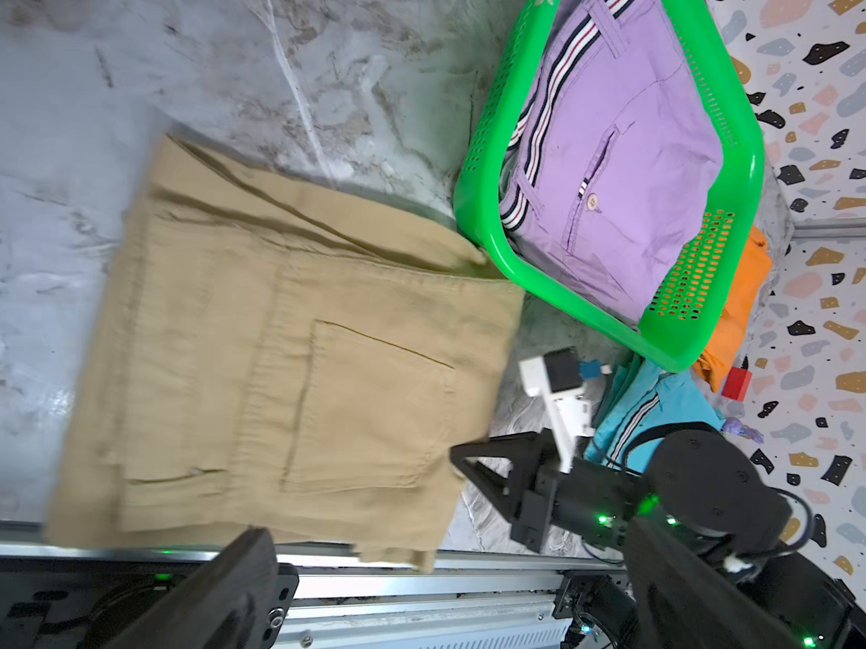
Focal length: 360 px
Query: The basket at [678, 323], left of the hand or right of it?
Options: left | right
Result: right
Query: The basket at [678, 323]: still ahead of the fingertips after they advance 10 in in the direction they face?
Options: No | Yes
Result: Yes
